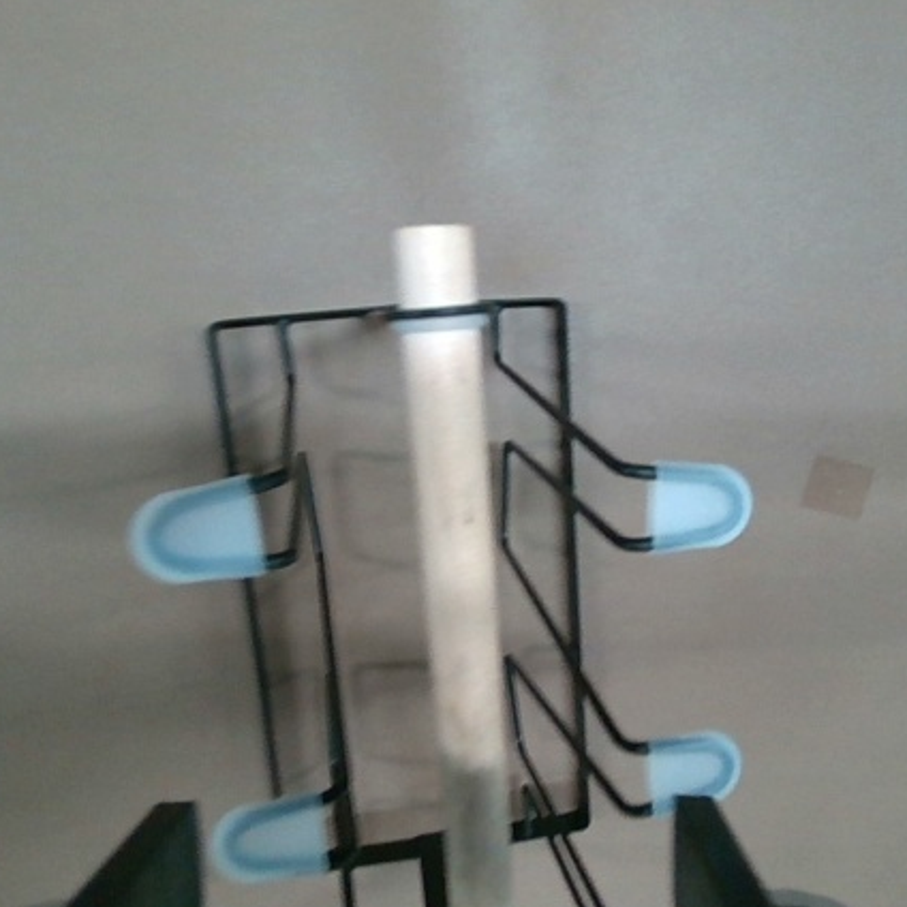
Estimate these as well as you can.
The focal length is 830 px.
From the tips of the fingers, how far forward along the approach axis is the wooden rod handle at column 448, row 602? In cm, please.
3cm
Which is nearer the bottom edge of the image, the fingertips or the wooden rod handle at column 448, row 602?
the fingertips
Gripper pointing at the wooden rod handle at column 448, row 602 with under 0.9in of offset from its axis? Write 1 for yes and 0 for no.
0
